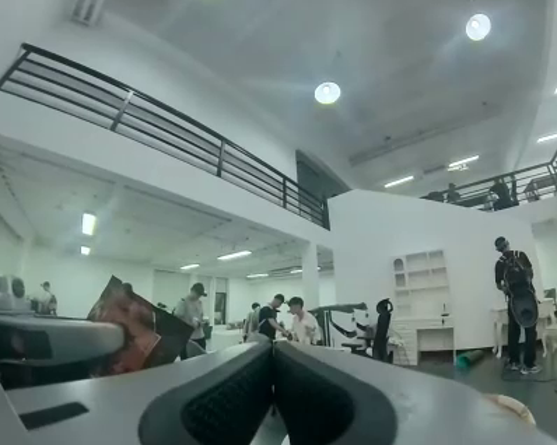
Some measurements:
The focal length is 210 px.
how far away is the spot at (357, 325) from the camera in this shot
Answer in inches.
Its depth is about 157.3 inches.
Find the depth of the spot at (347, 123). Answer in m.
Its depth is about 6.895 meters.
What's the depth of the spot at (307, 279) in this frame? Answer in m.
It's about 4.790 meters away.
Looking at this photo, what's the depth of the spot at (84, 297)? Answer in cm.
Roughly 525.3 centimeters from the viewpoint.
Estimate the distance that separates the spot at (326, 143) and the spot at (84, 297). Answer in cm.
Around 1015.1 centimeters, point to point.
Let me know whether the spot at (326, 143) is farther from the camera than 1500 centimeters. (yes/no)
No
